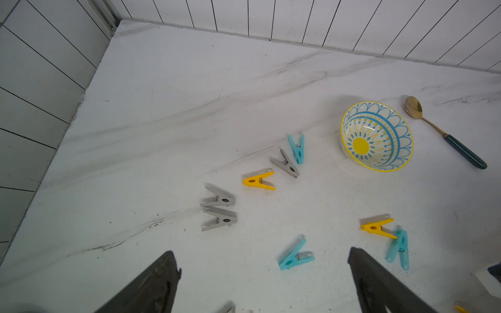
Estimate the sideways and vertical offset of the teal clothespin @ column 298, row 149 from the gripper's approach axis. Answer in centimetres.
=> right 7.5 cm, down 4.6 cm
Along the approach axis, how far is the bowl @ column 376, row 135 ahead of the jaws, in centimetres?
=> approximately 25.3 cm
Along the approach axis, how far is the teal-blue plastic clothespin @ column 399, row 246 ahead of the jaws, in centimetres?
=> approximately 12.8 cm
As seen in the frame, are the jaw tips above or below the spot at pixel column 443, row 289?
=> above
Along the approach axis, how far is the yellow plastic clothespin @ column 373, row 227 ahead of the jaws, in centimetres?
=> approximately 15.1 cm
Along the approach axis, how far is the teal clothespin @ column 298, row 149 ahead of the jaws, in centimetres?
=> approximately 23.3 cm
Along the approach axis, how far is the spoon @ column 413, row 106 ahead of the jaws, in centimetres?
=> approximately 31.0 cm
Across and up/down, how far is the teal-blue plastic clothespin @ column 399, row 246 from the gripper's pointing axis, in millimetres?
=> right 226 mm, down 158 mm
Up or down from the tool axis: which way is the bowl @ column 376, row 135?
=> down
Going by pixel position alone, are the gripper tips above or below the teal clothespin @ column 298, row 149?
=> below
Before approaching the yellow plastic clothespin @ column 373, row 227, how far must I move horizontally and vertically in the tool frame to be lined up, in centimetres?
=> right 19.3 cm, down 14.4 cm
